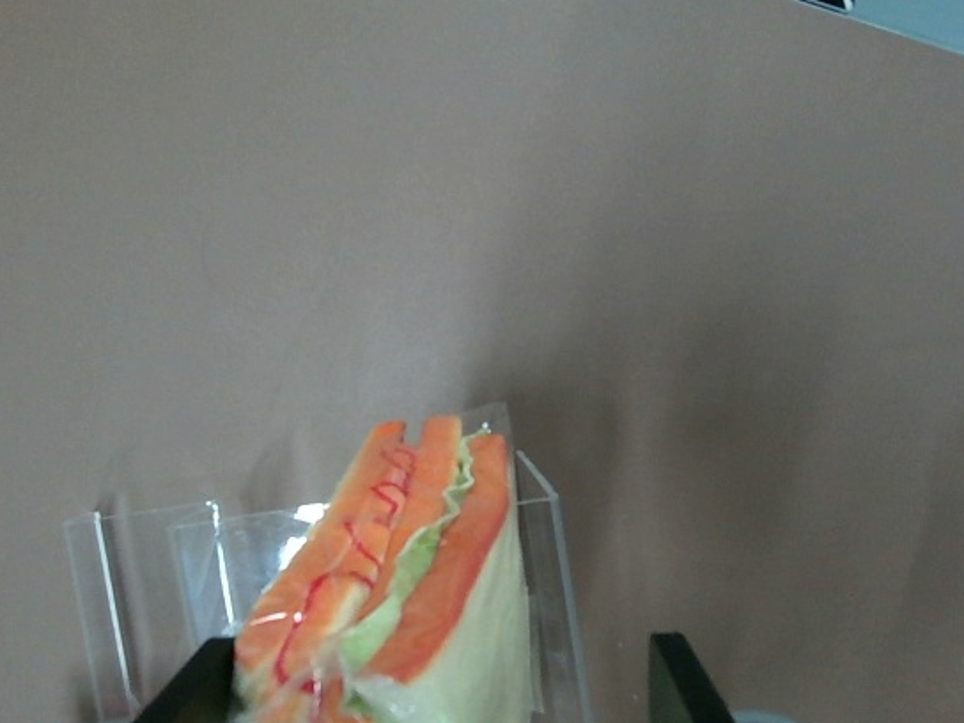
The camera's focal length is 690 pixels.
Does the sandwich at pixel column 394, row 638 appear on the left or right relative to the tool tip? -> left
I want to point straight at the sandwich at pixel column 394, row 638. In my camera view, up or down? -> up
